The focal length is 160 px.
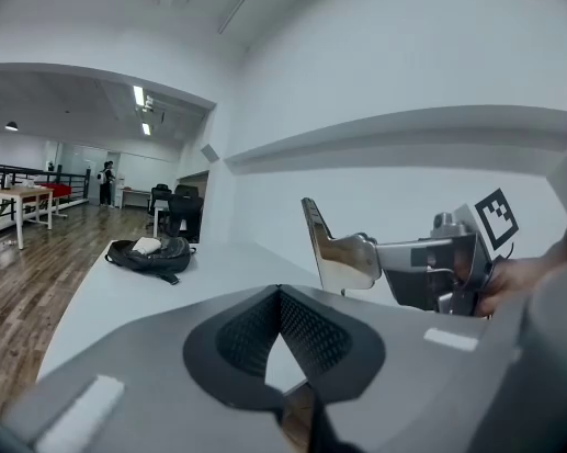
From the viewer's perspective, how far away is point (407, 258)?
15.2 cm

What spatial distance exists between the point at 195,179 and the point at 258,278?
3841 millimetres

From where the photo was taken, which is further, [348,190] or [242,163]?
[242,163]

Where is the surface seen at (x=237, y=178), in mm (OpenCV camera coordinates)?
(-500, -518, 1692)

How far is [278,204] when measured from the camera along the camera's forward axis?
1174 mm

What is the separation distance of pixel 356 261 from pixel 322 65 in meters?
1.08

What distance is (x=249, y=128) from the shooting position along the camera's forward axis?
1.23 meters

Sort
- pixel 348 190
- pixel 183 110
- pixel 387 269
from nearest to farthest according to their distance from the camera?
pixel 387 269 → pixel 348 190 → pixel 183 110

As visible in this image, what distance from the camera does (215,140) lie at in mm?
1585

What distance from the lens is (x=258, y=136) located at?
3.657 ft

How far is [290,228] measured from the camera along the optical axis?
1080 mm

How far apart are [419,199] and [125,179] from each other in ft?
21.12

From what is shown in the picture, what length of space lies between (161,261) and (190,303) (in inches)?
8.85

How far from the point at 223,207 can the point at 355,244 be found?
1762 mm

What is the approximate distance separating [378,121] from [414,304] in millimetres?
662

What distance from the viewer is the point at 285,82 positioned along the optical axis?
35.57 inches

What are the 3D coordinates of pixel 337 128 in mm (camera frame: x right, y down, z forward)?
(257, -452, 674)

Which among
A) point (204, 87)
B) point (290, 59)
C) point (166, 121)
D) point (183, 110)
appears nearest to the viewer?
point (290, 59)

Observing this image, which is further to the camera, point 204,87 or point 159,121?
point 159,121

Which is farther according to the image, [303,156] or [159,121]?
[159,121]

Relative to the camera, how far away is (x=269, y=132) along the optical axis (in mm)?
1014

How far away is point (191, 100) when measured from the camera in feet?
4.66

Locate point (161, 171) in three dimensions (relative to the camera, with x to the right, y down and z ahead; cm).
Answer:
(-393.6, -168.5, 438.9)
